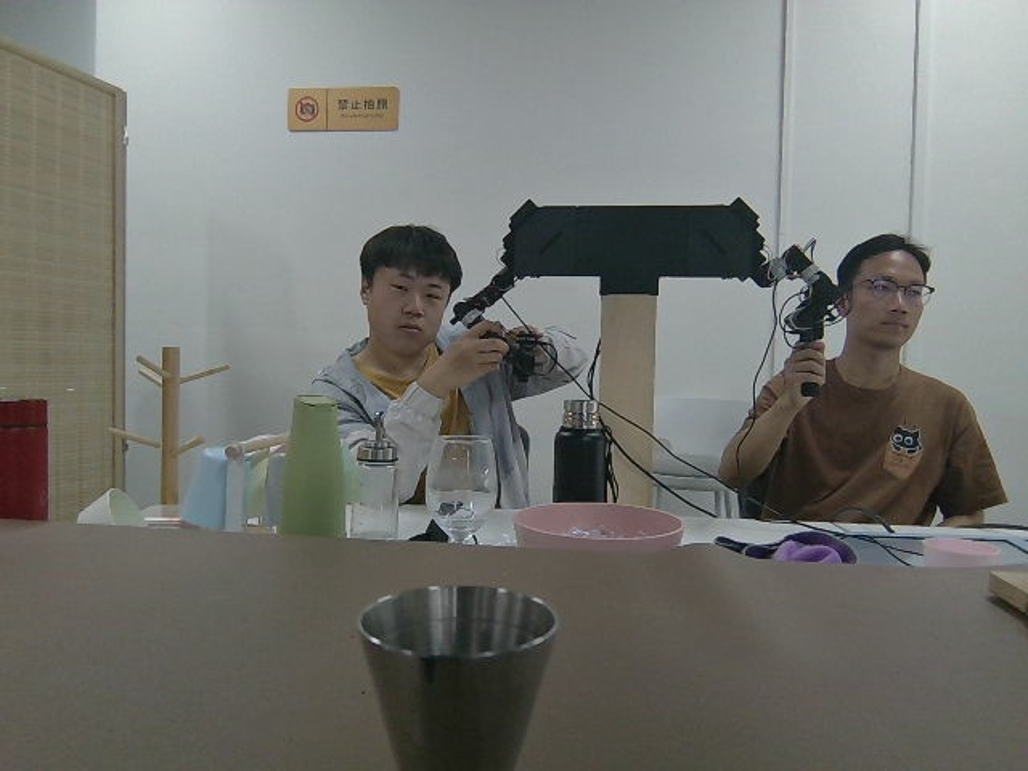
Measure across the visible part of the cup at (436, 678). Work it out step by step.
Physical size ≈ 4.3 cm
Edges: (373, 678), (540, 678)
Apparent size = 540 − 373 = 167 px
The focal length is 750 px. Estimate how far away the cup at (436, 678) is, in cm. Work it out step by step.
Distance = focal length × physical size ÷ apparent size = 750 × 4.3 ÷ 167 = 19.3 cm
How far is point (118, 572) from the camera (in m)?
0.594
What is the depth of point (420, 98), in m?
2.614
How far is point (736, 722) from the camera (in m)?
0.368
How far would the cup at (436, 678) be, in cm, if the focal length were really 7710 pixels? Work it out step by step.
Distance = focal length × physical size ÷ apparent size = 7710 × 4.3 ÷ 167 = 198.5 cm
